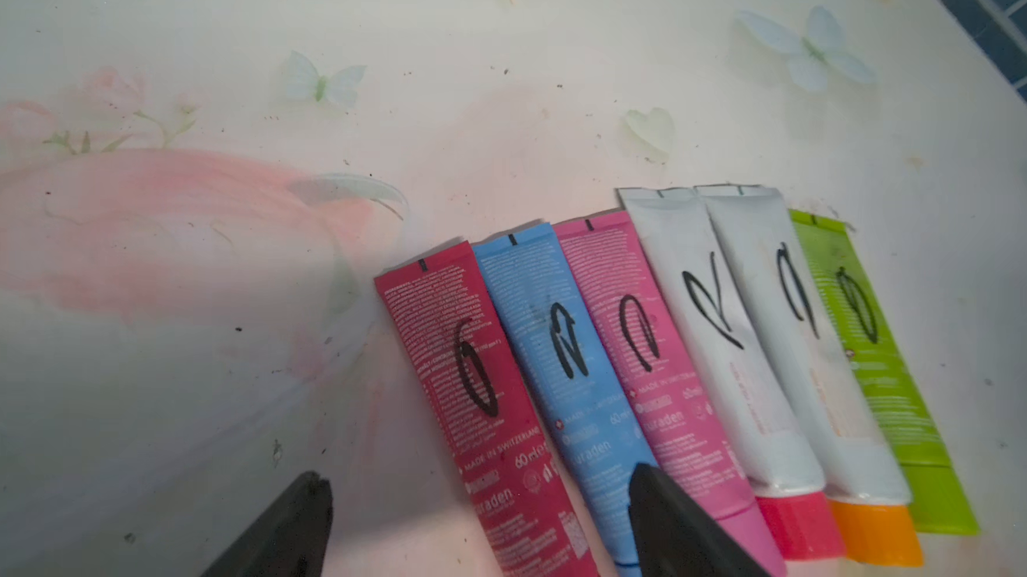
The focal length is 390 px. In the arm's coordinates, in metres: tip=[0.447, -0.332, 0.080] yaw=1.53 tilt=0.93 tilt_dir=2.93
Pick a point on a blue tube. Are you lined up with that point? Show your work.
Blue tube: pixel (543, 338)
Where the gripper would land if lowered straight down: (451, 465)
Error right in the image ≈ 0.037 m
Error up in the image ≈ 0.043 m
Image right, in the arm's axes = (cos(yaw), sin(yaw)) = (cos(1.53), sin(1.53)) = (0.041, 0.999)
Image up, in the arm's axes = (-sin(yaw), cos(yaw)) = (-0.999, 0.041)
Move = error right × image right + error up × image up = 0.037 × (0.041, 0.999) + 0.043 × (-0.999, 0.041) = (-0.041, 0.039) m
Goal = tip + move = (0.447, -0.332) + (-0.041, 0.039) = (0.406, -0.293) m
Length of the move = √((-0.041)² + 0.039²) = 0.057 m
Lined up (within 0.02 m)? 0.057 ≥ 0.02, so no
